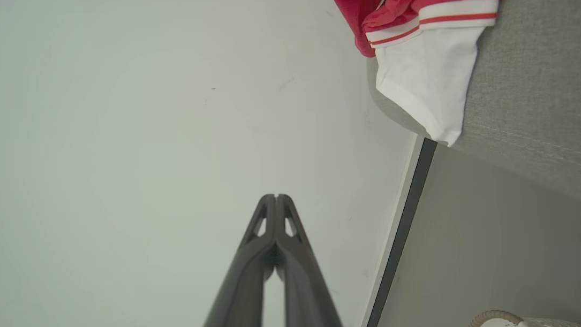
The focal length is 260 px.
**Question:** Checking: how far is point x=407, y=295 from my camera right now?
**Answer:** Around 797mm

**Question:** Is point x=378, y=285 more in the foreground than point x=437, y=284? Answer yes or no.
**Answer:** No

**Question:** What's the distance from my viewpoint to point x=351, y=208?
**Answer:** Around 752mm

**Question:** Give me the depth of point x=148, y=23.
**Answer:** Around 576mm

**Question:** What's the camera depth reading for point x=406, y=208?
**Answer:** Around 765mm

